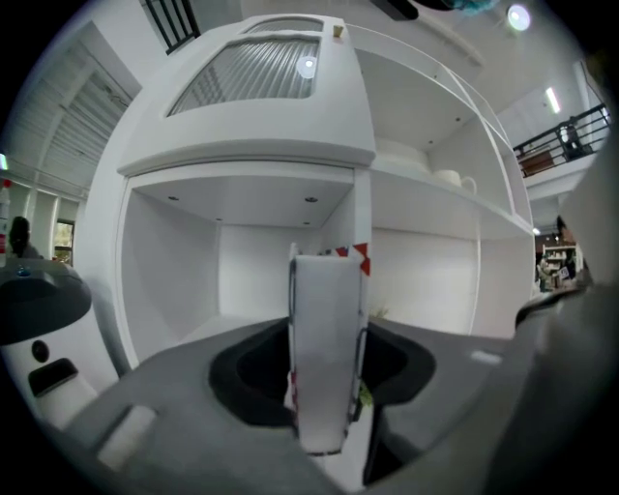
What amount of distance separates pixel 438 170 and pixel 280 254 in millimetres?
604

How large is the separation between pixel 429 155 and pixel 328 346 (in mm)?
697

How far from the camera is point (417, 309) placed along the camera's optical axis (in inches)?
15.51

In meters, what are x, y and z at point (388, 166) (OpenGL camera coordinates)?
(0.081, 0.086, -0.136)

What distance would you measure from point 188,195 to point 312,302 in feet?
0.660

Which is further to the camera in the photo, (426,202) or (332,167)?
(426,202)

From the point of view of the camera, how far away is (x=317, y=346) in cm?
6.9

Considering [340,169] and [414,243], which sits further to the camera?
[414,243]

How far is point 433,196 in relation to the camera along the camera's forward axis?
0.550 feet

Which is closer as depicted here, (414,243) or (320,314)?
(320,314)

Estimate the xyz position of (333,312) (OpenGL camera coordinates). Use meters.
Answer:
(0.010, -0.034, -0.070)

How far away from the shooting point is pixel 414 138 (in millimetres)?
386

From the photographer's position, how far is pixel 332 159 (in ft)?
0.414

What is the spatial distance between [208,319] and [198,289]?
0.266ft

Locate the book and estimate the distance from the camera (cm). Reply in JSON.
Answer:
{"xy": [326, 337], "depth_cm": 6.9}

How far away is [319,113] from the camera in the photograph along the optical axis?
11.4cm

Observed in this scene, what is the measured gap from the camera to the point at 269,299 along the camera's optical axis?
1.083 ft

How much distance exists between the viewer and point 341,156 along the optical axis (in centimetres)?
12.1
